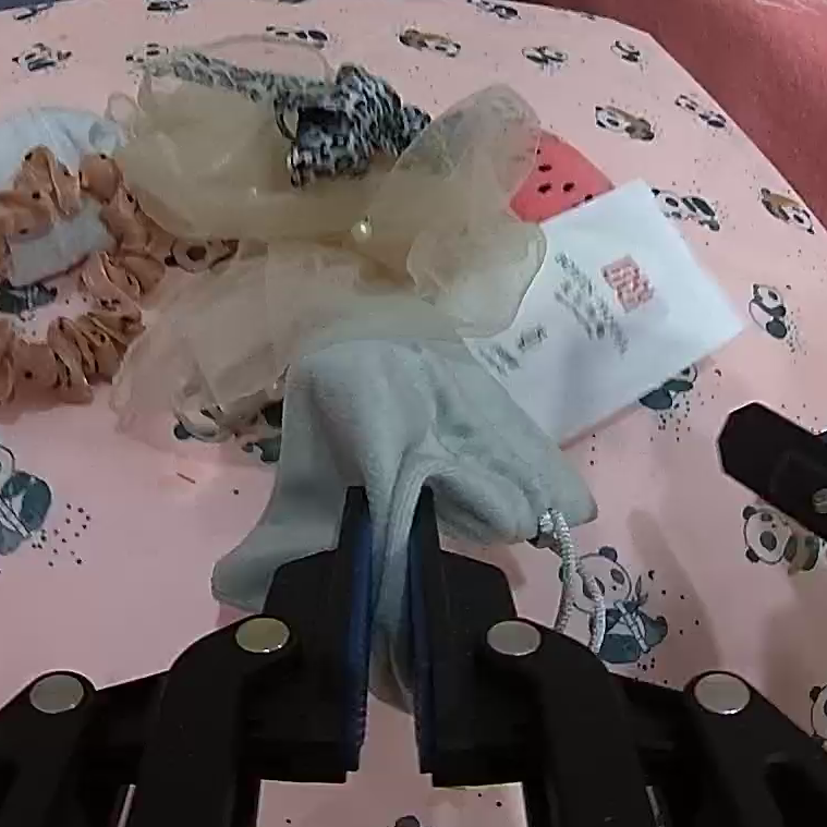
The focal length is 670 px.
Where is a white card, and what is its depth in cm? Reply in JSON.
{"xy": [619, 308], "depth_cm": 19.9}
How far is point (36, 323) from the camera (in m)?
0.202
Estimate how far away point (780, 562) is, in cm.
18.6
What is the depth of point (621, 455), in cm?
20.5
